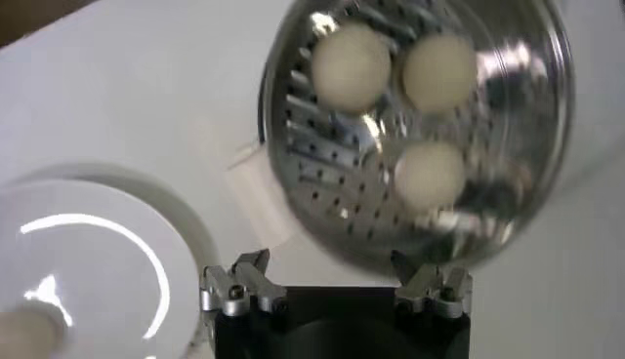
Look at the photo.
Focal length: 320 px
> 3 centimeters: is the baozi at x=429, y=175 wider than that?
yes
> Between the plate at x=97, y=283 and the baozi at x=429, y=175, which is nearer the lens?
the baozi
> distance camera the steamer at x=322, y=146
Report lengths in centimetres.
32.9 centimeters
